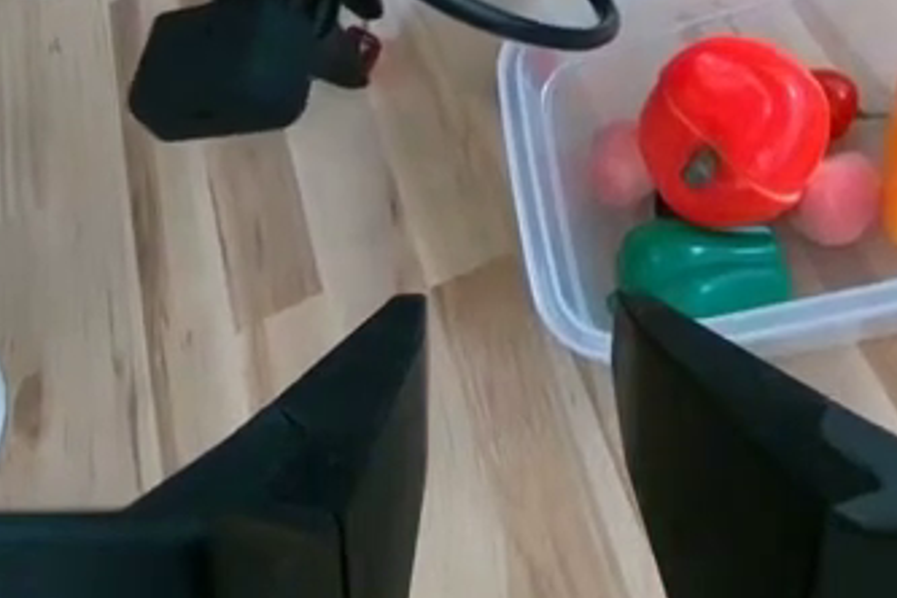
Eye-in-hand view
1. Across, is the red tomato at pixel (734, 114) bigger than 4 inches?
No
2. Camera distance of the red tomato at pixel (734, 114), in inches?
10.3 inches, roughly.
